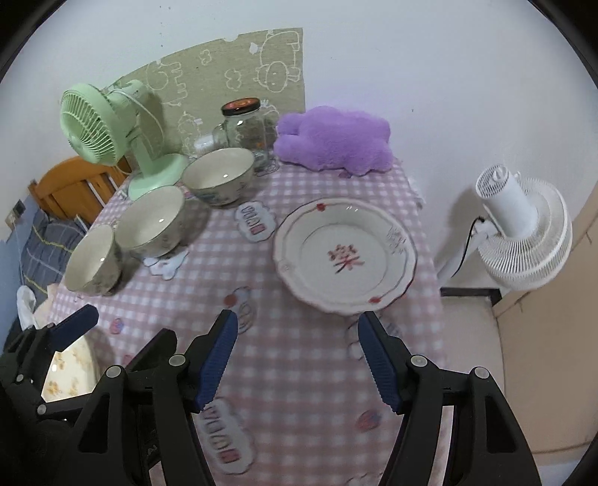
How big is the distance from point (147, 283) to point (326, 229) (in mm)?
281

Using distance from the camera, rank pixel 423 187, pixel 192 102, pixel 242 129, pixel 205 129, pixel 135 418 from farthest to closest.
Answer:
1. pixel 423 187
2. pixel 205 129
3. pixel 192 102
4. pixel 242 129
5. pixel 135 418

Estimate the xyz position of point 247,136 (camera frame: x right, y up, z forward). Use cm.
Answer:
(-9.0, 21.7, 37.1)

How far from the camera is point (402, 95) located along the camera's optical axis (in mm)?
349

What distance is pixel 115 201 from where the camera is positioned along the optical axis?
0.44 metres

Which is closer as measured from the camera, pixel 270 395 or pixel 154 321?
pixel 270 395

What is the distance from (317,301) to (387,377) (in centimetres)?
16.3

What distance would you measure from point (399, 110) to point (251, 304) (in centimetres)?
46.6

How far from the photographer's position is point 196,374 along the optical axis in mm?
68

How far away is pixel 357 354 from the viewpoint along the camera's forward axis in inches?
8.95

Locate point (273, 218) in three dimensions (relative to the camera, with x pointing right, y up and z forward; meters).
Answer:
(-0.036, 0.057, 0.350)

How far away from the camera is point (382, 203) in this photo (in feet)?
1.18

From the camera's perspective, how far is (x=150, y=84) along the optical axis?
1.132ft

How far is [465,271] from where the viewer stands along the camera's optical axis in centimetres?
81.9

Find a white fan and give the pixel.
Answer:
(523,232)

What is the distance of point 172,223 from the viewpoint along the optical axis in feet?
0.88

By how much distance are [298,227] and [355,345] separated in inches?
6.54

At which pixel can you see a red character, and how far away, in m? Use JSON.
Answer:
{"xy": [344, 254], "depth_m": 0.300}

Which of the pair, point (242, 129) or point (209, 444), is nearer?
point (209, 444)

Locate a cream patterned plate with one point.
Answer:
[69, 370]
